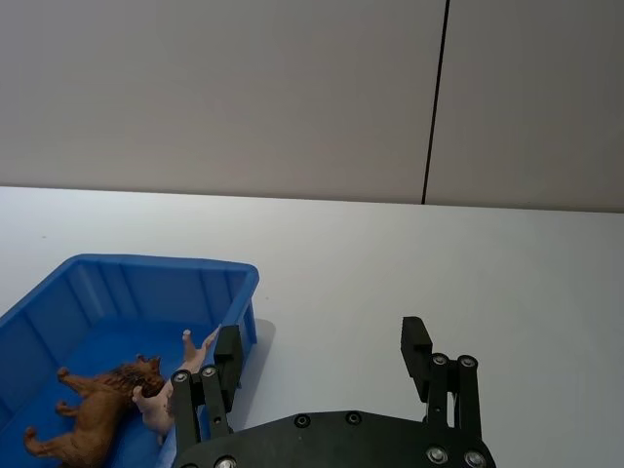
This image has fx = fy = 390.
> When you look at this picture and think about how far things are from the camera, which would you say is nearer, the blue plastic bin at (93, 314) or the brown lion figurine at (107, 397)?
brown lion figurine
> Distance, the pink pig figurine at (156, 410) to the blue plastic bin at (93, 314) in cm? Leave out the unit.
15.6
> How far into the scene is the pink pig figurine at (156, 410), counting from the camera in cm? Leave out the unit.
25.5
